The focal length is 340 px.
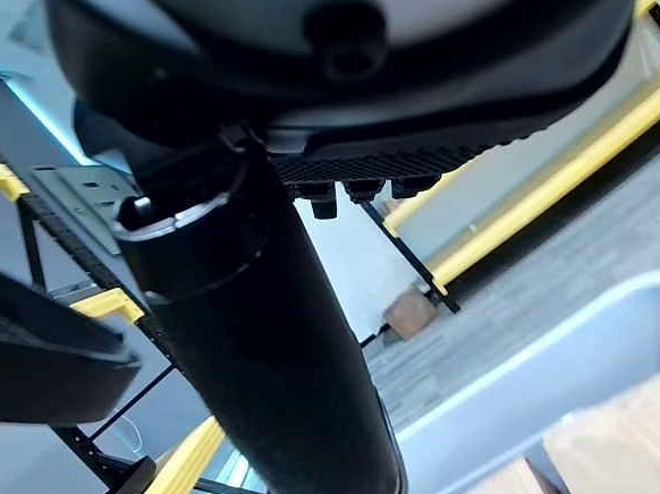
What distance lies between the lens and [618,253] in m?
1.09

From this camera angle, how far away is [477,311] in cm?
144.4

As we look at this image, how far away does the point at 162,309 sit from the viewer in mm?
61

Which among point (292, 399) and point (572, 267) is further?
point (572, 267)

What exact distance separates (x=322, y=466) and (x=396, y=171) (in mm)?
67

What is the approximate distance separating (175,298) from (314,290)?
0.084ft

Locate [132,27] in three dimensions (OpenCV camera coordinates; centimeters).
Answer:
(-2.4, -2.7, 4.4)

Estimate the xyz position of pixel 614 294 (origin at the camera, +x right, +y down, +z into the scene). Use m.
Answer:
(0.267, 0.045, 0.329)

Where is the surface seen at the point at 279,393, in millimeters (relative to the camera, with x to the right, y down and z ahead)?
(-10, 29, 67)

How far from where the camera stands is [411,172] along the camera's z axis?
0.08 metres

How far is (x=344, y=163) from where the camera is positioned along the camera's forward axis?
73 millimetres

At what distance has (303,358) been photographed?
0.219 feet

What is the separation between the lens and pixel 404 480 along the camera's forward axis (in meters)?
0.09

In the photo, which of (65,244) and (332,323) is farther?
(65,244)

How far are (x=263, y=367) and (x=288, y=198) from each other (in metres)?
0.03

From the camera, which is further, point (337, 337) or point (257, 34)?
point (337, 337)

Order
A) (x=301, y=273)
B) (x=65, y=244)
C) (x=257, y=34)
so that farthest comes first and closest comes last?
(x=65, y=244)
(x=301, y=273)
(x=257, y=34)

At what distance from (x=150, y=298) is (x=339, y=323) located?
3.8 centimetres

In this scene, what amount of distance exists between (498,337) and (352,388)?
1.30 meters

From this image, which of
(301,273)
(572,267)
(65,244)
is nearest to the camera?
(301,273)

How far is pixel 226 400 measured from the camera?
6.7 centimetres

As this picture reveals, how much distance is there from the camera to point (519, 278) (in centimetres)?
140.2

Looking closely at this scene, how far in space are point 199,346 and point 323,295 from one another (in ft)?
0.09
